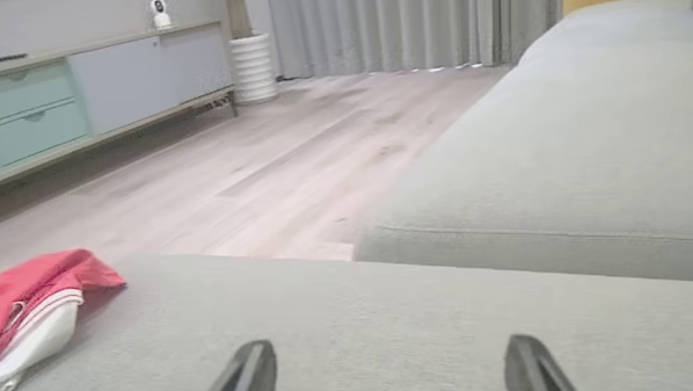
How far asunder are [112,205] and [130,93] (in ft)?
2.49

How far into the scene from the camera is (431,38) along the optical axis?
3895mm

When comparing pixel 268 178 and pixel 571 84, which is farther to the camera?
pixel 268 178

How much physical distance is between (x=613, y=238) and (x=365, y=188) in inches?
52.94

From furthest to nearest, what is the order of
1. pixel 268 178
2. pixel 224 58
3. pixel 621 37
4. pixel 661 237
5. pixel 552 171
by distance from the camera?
pixel 224 58 > pixel 268 178 > pixel 621 37 > pixel 552 171 > pixel 661 237

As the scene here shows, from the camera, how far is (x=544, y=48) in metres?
1.69

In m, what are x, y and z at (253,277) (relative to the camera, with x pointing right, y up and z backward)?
(-0.083, -0.074, -0.513)

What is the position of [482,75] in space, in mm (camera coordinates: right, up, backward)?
(781, 667, -3400)

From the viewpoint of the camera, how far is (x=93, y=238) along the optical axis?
1.86m

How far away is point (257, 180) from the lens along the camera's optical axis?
2.16 meters

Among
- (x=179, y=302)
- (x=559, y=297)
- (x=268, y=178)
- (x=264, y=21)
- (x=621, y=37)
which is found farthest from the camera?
(x=264, y=21)

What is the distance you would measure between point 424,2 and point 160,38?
1716 millimetres

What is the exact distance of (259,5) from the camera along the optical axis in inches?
160.03

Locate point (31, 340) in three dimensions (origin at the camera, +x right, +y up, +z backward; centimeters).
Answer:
(-23.1, -10.6, -41.9)

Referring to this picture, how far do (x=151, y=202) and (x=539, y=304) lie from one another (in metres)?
1.93

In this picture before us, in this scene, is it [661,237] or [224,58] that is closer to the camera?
[661,237]

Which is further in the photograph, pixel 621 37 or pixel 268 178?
pixel 268 178

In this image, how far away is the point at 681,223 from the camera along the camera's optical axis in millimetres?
539

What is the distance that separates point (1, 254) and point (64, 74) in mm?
883

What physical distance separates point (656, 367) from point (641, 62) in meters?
1.07

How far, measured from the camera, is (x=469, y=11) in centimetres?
374.1

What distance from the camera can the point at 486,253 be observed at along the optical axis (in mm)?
611

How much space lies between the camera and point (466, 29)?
12.409 ft
